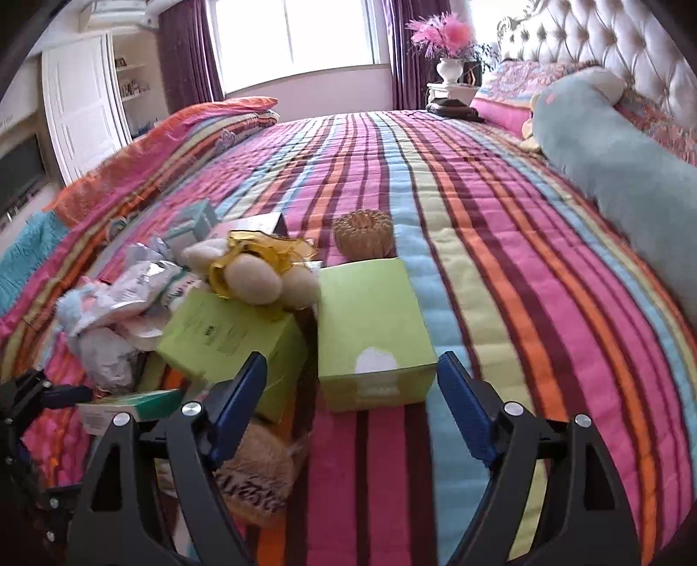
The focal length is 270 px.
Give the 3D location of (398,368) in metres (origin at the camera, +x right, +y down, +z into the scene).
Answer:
(0.021, 0.038, 0.118)

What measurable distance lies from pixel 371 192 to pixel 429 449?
32.5cm

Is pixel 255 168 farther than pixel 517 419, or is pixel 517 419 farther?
pixel 255 168

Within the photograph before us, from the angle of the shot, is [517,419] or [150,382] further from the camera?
[150,382]

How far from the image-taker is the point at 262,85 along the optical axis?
2.01 m

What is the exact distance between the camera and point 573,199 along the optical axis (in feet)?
1.08

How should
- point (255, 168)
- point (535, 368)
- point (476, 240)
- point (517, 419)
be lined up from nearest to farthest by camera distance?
1. point (517, 419)
2. point (535, 368)
3. point (476, 240)
4. point (255, 168)

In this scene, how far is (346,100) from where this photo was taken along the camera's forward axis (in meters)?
2.13

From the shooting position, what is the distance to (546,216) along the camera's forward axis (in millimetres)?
291

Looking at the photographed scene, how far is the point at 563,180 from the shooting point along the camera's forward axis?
38.6 centimetres

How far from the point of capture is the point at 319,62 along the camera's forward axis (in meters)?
1.91

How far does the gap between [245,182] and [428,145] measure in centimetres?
41.9

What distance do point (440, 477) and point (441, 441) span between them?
2.2 centimetres

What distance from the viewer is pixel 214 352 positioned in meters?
0.13

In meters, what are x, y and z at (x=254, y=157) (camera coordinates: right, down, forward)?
(-0.265, -0.348, 0.629)

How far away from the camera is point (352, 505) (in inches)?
4.22

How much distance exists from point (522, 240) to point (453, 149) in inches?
14.48

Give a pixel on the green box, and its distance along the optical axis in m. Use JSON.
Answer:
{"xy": [370, 322], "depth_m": 0.139}
